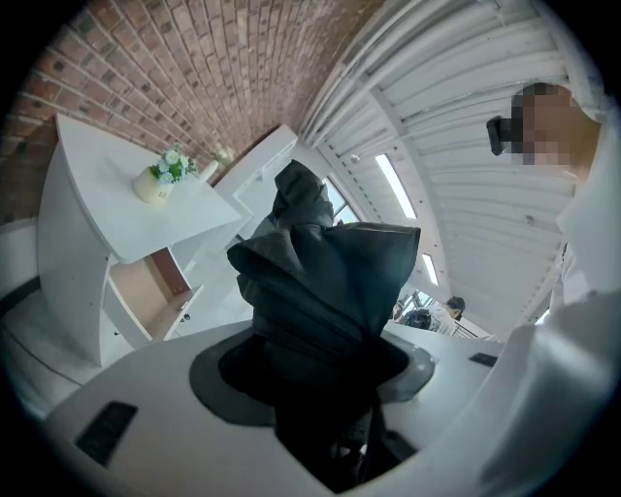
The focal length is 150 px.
Between the spot at <256, 253> and the umbrella at <321, 282>, the distance is 38 mm.
The umbrella at <321, 282> lies at roughly 75 mm from the camera.
From the look of it, the spot at <321, 342> is 73 mm from the camera.
The range from the camera to the spot at <225, 193> is 1664 mm.
